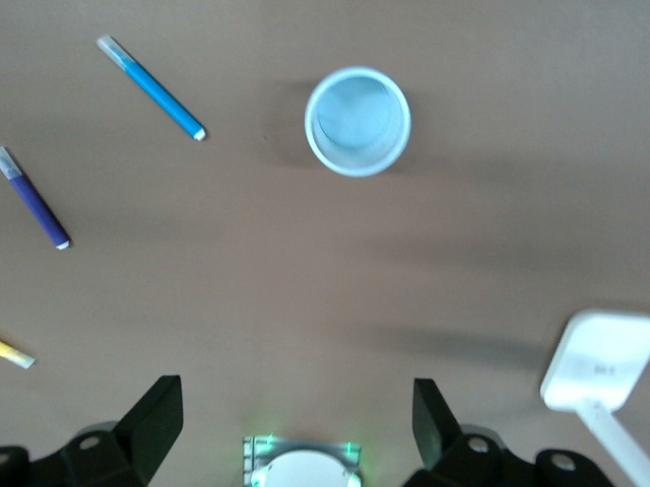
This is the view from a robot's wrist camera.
Question: Between the blue marker seen at (152, 88) and the blue cup seen at (358, 122), how far is it? (Unit: mm)
Answer: 221 millimeters.

Question: From the camera, how far is point (104, 118)? (Unit: mm)
Answer: 436 millimeters.

Question: For this image, determine the depth of the blue marker seen at (152, 88). (Unit: mm)
Answer: 413 millimeters.

Question: The blue cup seen at (358, 122) is how far from the camera? (Unit: mm)
Answer: 429 millimeters.

Question: What's the camera's distance to point (298, 270)? (Unit: mm)
Answer: 512 millimeters.

Question: Out of point (579, 174) and point (150, 348), which is closer in?
Answer: Point (579, 174).

Question: Tell me if point (325, 64) is nearer to the camera than 1000 millimeters.
Answer: Yes.

Question: What depth does the camera see point (460, 198) at? (Unit: mm)
Answer: 465 millimeters.

